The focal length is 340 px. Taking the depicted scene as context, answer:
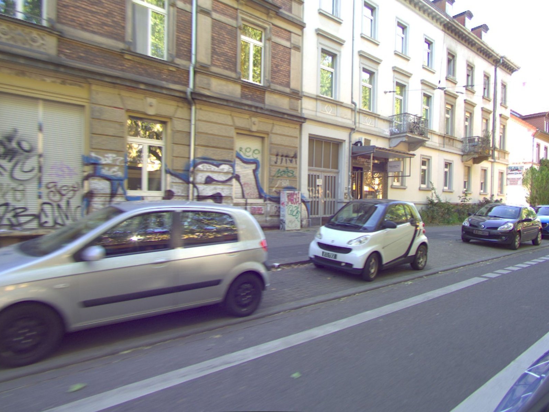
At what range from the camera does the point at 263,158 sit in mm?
12797

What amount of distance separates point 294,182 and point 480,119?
19.0 meters

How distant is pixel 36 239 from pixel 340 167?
13.2 metres

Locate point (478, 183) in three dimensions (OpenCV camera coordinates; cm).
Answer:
(1469, -153, 2505)

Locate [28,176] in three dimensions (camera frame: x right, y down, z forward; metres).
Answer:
(-6.22, -0.71, 8.39)

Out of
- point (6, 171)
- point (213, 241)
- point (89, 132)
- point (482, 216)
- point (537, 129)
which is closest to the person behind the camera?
point (213, 241)

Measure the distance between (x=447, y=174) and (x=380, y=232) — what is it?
61.8ft

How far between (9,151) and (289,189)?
841 cm

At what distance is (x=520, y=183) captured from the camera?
111 ft

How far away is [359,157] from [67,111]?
1211cm

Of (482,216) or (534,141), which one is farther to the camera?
(534,141)

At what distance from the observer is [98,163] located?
9.14 meters

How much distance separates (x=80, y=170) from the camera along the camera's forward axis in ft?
29.8

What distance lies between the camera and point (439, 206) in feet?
62.7

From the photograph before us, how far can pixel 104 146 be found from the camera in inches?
362

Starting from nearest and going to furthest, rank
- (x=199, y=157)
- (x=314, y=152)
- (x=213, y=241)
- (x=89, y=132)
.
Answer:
1. (x=213, y=241)
2. (x=89, y=132)
3. (x=199, y=157)
4. (x=314, y=152)

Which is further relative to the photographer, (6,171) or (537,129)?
(537,129)

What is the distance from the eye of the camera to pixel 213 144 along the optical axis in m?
11.1

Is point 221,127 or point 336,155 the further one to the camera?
point 336,155

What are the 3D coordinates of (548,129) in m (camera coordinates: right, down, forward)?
(26.27, -7.06, 33.63)

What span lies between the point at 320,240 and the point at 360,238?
0.90 metres

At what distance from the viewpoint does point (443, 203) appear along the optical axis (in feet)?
65.0

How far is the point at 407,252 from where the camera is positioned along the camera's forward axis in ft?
24.7
